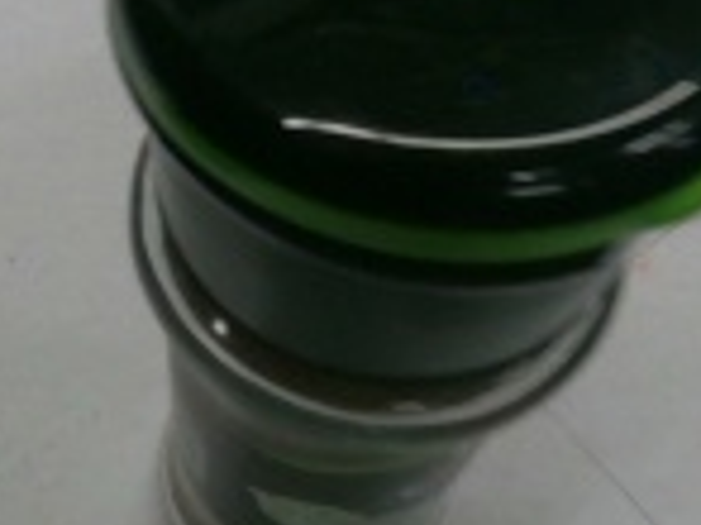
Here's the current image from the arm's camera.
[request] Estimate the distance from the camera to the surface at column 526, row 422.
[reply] It's roughly 16.3 centimeters from the lens.
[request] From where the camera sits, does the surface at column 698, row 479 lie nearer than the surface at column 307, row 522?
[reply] No
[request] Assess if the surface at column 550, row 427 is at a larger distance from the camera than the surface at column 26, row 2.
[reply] No
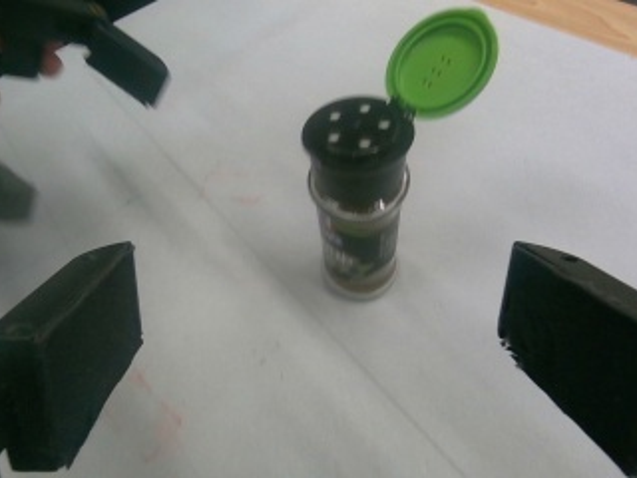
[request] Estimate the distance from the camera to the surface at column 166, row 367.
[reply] It's roughly 22.3 centimeters from the lens.
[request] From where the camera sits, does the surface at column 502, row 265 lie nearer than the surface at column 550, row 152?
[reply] Yes
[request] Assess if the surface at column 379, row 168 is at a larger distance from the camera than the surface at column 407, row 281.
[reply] No
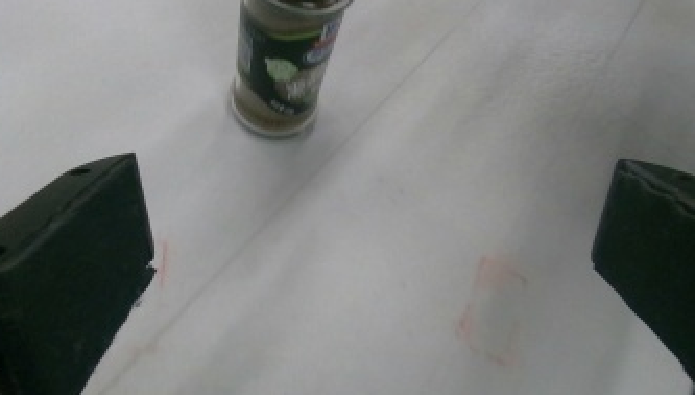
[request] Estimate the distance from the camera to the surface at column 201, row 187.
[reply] It's roughly 19.1 centimeters from the lens.
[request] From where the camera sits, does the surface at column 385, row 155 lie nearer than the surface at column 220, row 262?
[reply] No
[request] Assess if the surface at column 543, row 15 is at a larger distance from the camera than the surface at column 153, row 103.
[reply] Yes
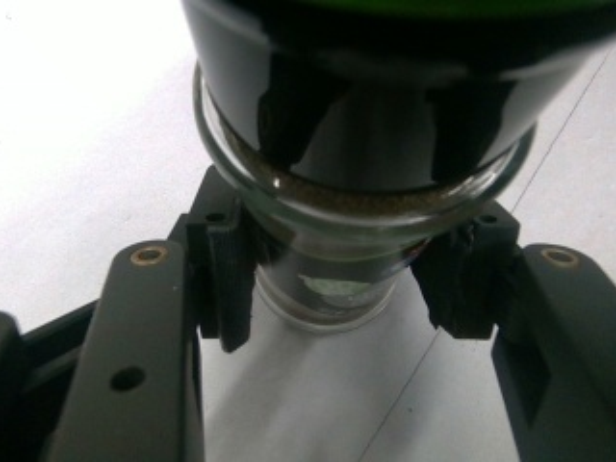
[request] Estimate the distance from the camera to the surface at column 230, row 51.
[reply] It's roughly 3.1 centimeters from the lens.
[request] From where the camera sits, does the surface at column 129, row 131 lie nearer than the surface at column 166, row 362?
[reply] No
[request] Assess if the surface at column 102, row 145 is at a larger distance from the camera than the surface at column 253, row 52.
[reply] Yes
